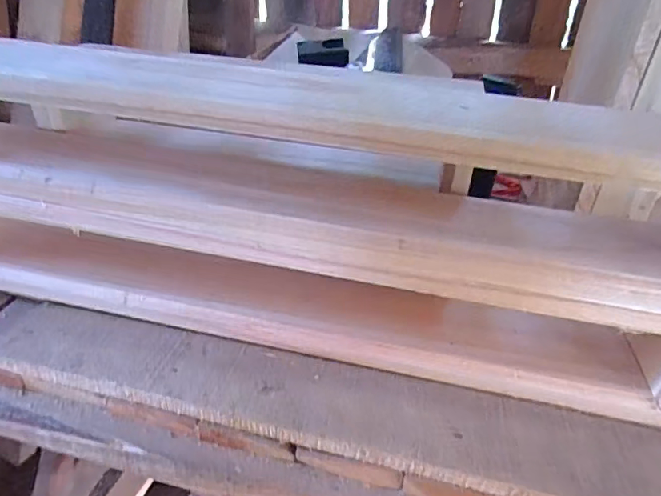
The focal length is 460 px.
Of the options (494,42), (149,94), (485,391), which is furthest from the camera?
(494,42)

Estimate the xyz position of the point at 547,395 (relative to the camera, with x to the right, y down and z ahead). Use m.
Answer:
(0.197, 0.134, 0.420)

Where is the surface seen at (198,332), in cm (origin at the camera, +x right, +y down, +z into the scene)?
(-13.4, 8.6, 47.1)

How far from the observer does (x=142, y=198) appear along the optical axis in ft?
1.371

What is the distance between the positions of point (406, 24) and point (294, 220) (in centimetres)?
103.0

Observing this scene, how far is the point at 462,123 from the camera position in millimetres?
329

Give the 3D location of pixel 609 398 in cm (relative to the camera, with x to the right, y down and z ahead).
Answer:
(24.6, 13.2, 40.9)

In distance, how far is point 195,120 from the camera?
1.165ft

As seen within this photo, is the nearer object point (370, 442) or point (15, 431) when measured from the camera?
point (370, 442)

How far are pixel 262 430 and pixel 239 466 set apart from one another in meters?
0.037

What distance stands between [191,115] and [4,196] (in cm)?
22.0

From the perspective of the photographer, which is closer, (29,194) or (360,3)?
(29,194)

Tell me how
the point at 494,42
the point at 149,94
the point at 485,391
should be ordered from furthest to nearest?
the point at 494,42 → the point at 485,391 → the point at 149,94

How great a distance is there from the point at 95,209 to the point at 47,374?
0.159 meters

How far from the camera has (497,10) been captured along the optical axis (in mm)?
1146

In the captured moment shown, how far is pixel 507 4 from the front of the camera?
1.131m

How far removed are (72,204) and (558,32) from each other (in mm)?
1160

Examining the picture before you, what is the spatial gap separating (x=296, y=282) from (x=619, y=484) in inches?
12.30

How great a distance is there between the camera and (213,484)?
39.9cm

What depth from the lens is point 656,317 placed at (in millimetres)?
348

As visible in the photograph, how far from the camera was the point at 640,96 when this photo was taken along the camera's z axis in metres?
0.492

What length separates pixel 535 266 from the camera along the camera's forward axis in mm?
348

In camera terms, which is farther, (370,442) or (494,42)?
(494,42)
